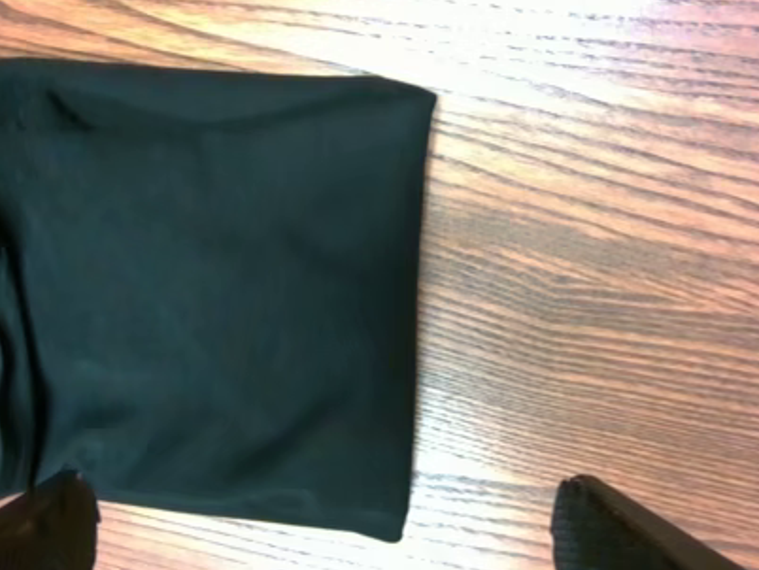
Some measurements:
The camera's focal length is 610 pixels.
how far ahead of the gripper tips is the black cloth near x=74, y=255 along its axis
178 millimetres
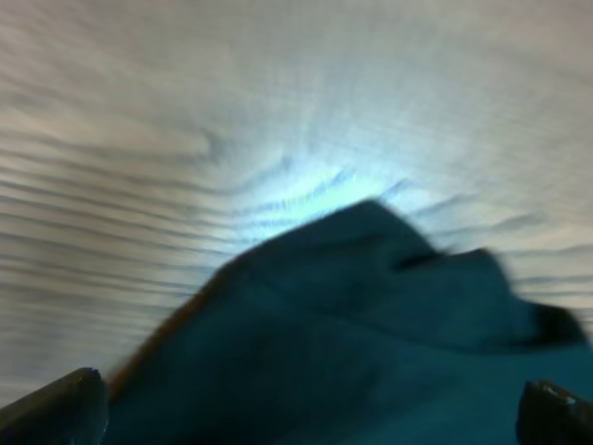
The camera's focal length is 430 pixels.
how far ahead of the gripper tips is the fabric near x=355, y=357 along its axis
101 millimetres
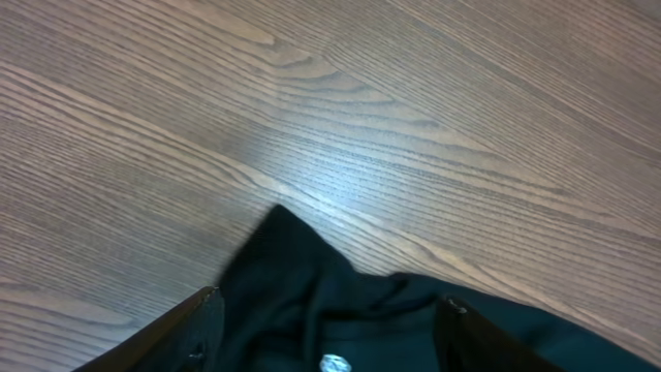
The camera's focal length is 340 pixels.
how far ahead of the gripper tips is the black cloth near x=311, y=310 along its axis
162 millimetres
